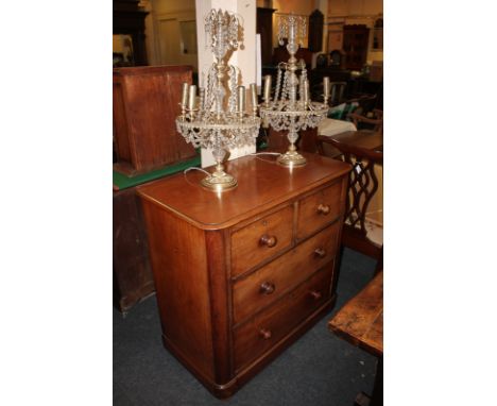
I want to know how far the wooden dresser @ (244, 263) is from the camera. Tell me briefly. That's 6.5 feet.
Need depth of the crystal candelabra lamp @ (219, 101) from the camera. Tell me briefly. I'd estimate 6.7 feet.
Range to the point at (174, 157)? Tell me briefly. Its depth is about 8.7 feet.
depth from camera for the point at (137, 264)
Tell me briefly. Looks like 8.8 feet.
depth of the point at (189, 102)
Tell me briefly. Close to 6.3 feet.
